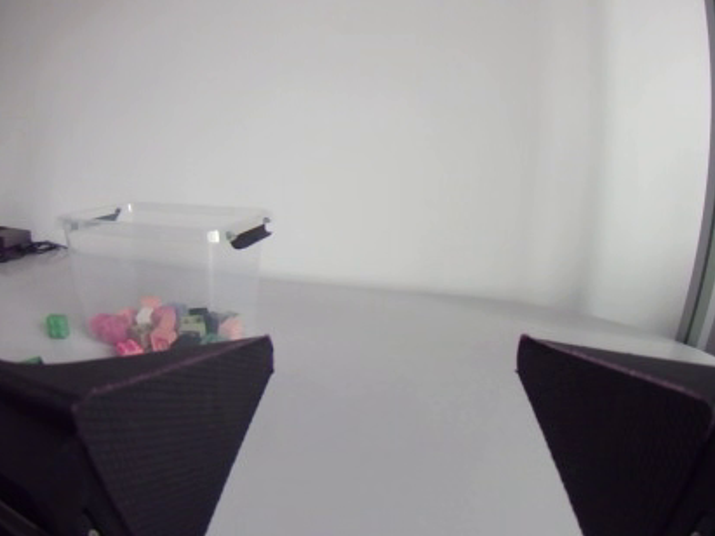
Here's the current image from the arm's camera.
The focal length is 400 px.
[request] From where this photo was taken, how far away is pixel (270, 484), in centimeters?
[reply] 29.0
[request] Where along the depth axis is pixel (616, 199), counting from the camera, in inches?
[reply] 27.9
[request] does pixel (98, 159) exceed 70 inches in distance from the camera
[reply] No.
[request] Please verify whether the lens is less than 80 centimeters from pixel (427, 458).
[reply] Yes.
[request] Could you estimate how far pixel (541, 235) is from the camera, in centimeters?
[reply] 75.4
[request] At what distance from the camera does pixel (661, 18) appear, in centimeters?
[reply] 57.5
